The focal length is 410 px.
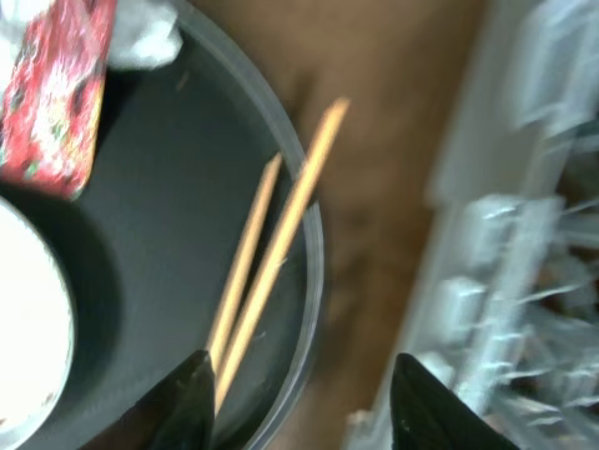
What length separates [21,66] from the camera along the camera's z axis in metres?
0.23

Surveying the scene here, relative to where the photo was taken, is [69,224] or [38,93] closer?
[38,93]

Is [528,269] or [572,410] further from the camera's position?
[572,410]

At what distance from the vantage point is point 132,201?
257 mm

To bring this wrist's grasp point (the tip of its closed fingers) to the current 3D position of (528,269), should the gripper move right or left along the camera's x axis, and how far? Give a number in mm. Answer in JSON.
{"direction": "right", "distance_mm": 92}

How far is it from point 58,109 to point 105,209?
0.212ft

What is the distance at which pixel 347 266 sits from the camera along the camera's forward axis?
0.863 feet

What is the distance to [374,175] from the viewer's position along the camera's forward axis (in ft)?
0.85

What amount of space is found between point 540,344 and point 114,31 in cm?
30.9

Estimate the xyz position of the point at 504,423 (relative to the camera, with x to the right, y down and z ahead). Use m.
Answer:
(0.128, 0.123, 0.252)

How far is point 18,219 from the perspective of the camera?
0.23m

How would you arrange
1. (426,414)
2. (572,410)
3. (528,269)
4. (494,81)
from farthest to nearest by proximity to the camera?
(572,410) > (494,81) > (528,269) > (426,414)

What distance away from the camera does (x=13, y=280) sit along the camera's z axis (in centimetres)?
25.0

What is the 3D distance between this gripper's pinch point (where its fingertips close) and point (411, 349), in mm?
150

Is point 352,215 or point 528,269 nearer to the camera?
point 528,269

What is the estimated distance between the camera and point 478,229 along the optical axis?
0.659ft

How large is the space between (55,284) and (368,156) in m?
0.21

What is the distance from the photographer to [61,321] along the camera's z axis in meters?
0.24

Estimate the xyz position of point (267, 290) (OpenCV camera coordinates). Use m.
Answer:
(-0.019, 0.039, 0.245)

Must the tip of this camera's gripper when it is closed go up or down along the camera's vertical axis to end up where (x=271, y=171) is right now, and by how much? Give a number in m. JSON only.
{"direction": "up", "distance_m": 0.068}

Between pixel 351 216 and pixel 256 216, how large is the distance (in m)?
0.06

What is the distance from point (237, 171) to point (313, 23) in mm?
105

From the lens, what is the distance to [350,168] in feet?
0.85

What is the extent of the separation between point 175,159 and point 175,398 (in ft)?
0.68

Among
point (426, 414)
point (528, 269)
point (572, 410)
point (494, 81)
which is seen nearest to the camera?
point (426, 414)

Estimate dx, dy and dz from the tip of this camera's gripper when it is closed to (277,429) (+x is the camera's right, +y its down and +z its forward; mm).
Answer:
(-12, 91, 154)

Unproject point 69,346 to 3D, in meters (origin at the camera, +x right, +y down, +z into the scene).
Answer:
(-0.139, 0.073, 0.241)
